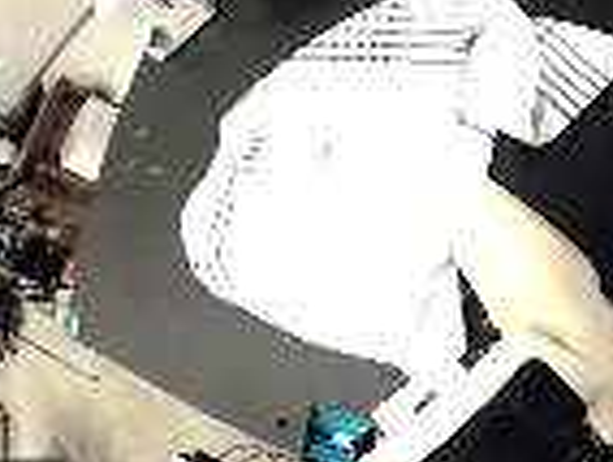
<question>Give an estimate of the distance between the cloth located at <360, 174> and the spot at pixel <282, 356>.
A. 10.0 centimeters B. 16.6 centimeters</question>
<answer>B.</answer>
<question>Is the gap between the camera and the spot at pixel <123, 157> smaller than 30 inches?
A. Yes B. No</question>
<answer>A.</answer>
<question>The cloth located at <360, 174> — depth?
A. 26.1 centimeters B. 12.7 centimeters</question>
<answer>A.</answer>
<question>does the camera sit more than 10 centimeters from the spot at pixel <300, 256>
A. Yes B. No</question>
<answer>A.</answer>
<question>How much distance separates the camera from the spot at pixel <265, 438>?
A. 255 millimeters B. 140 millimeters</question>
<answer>A.</answer>
